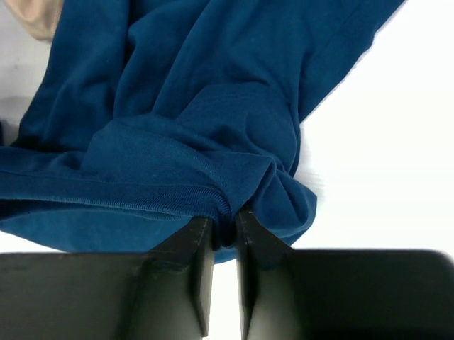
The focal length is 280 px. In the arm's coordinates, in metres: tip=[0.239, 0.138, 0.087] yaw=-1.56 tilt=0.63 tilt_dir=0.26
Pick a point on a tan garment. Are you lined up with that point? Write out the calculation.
Tan garment: at (38, 15)
Spot straight below the gripper: (224, 207)
Offset right in the image ≈ -0.155 m
Offset up in the image ≈ 0.120 m
Image right, in the arm's axes = (cos(yaw), sin(yaw)) = (cos(-1.56), sin(-1.56)) = (0.011, -1.000)
Image up, in the arm's axes = (-sin(yaw), cos(yaw)) = (1.000, 0.011)
Move = offset right · image right + offset up · image up = -0.155 · (0.011, -1.000) + 0.120 · (1.000, 0.011) = (0.118, 0.156) m
Target = tip + move = (0.239, 0.138) + (0.118, 0.156) = (0.357, 0.294) m
Distance to move = √(0.118² + 0.156²) = 0.196 m
Lined up (within 0.02 m)? 0.196 ≥ 0.02, so no
